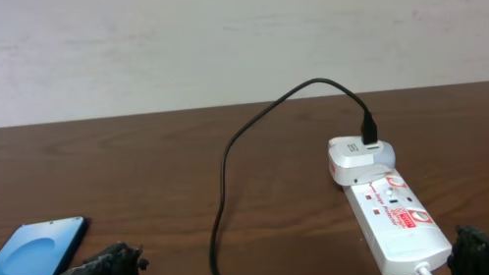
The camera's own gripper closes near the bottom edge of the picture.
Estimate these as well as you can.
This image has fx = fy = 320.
Q: Tell me how much farther the gripper must advance to line up with the phone.
A) 3.2 in
B) 6.3 in
A: B) 6.3 in
Q: Determine the left-right offset of the phone from the fingertips.
A) right by 9.5 in
B) left by 9.5 in
A: B) left by 9.5 in
